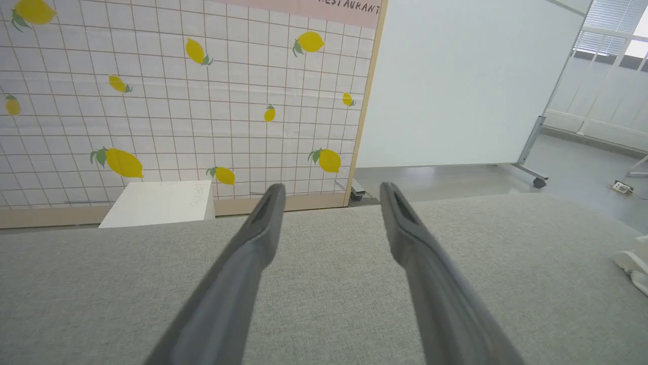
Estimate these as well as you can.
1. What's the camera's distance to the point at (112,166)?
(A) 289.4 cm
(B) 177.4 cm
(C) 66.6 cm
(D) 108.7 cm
(C) 66.6 cm
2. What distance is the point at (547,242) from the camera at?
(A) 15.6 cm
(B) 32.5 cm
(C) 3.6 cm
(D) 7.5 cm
(B) 32.5 cm
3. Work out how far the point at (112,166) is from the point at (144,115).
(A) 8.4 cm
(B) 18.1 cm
(B) 18.1 cm
